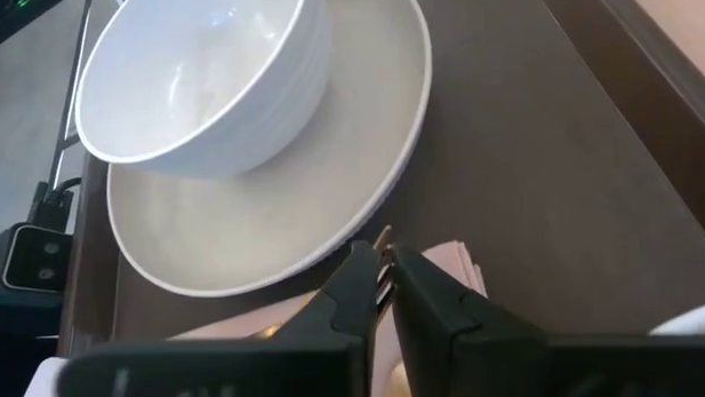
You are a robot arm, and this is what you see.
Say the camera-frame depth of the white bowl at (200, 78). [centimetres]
23.6 cm
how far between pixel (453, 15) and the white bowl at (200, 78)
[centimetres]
16.1 cm
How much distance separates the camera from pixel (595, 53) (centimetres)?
17.3 cm
